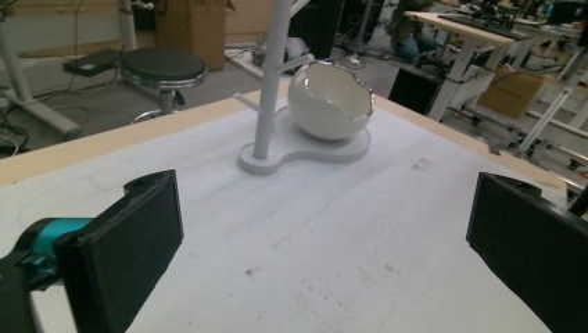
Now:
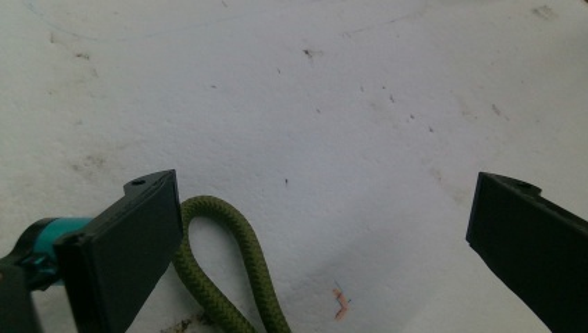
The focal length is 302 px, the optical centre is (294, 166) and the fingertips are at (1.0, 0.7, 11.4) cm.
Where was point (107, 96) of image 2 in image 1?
out of view
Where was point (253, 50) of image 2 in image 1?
[212, 285]
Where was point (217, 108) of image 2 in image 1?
out of view
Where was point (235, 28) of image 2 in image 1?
[199, 271]
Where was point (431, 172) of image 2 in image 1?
out of view
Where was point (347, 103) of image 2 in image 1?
[278, 304]
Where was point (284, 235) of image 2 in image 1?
out of view
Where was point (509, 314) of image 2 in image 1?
out of view
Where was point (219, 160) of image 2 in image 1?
out of view
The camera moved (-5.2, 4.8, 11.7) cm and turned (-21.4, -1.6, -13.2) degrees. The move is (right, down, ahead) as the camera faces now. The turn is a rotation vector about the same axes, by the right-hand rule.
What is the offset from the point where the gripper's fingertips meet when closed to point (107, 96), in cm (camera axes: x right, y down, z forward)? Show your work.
Match in image 1: out of view, so can't triangulate
Estimated depth ≈ 12.7 cm
Right of the camera = (x - centre x) * depth / focal length = (107 - 294) * 12.7 / 302 = -7.9 cm
Down from the camera = (y - centre y) * depth / focal length = (96 - 166) * 12.7 / 302 = -2.9 cm
Offset = (right, down, depth) - fingertips = (-7.9, -2.9, 12.7) - (1.0, 0.7, 11.4) = (-8.9, -3.6, 1.3) cm
Between the fingers? no
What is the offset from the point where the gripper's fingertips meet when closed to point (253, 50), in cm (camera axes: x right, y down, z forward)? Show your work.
Match in image 1: (212, 285)
Lens distortion: small
With the camera's turn undone = (212, 285) rotated by (21.4, 1.6, 13.2) degrees = (215, 148)
Parallax in y = 148 - 50 = 98 px
Pixels from centre = 148 - 166 = -18 px
Depth = (focal length * move down - pixels from centre * move ahead) / parallax = (302 * 4.8 - (-18) * 11.7) / 98 = (1449.6 - (-210.6)) / 98 = 1660.2 / 98 = 16.9 cm
Right of the camera = (x - centre x) * depth / focal length = (253 - 294) * 16.9 / 302 = -2.3 cm
Down from the camera = (y - centre y) * depth / focal length = (50 - 166) * 16.9 / 302 = -6.5 cm
Offset = (right, down, depth) - fingertips = (-2.3, -6.5, 16.9) - (1.0, 0.7, 11.4) = (-3.3, -7.2, 5.5) cm
Between the fingers? no
